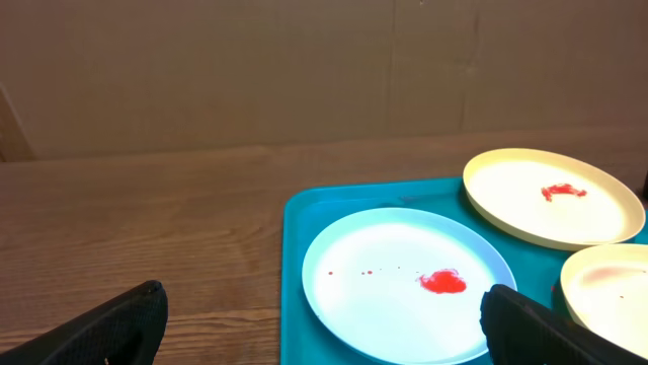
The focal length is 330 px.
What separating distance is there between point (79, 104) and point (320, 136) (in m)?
0.424

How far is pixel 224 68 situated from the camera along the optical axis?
1.814 feet

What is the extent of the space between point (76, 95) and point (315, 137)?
0.418 m

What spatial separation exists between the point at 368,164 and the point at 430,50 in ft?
0.760

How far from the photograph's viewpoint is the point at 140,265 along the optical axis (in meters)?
0.349

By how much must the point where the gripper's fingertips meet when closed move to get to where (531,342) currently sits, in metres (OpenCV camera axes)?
(0.048, 0.003, -0.021)

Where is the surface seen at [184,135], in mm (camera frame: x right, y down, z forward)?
(-258, -88, 604)

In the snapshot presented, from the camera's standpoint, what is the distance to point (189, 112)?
58.5cm

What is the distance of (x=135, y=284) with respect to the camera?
1.072 ft

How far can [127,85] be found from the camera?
0.556 metres

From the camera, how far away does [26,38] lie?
51.1 centimetres

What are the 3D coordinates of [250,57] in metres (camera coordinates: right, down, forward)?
(-0.124, -0.210, 0.548)

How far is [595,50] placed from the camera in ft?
1.909

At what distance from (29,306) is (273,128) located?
1.363 ft

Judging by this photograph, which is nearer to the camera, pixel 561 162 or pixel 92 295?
pixel 92 295

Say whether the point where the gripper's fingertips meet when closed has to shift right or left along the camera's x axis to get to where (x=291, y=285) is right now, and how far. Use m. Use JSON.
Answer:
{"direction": "left", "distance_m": 0.031}

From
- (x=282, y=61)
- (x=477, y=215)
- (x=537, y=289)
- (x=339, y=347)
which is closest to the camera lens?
(x=339, y=347)

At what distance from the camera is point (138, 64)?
540 mm

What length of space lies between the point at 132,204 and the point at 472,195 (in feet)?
1.473

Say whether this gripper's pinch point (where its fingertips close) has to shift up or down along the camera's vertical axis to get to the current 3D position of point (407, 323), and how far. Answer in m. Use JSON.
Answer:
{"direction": "down", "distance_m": 0.082}

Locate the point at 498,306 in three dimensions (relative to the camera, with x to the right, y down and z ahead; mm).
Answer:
(47, 33, 88)

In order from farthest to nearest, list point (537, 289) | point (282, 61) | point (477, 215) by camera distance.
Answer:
point (282, 61), point (477, 215), point (537, 289)

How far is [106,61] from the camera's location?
0.535 meters

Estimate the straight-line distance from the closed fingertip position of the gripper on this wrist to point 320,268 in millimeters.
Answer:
233

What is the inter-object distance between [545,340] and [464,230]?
11.45 inches

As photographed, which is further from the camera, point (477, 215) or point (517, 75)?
point (517, 75)

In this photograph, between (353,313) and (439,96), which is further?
(439,96)
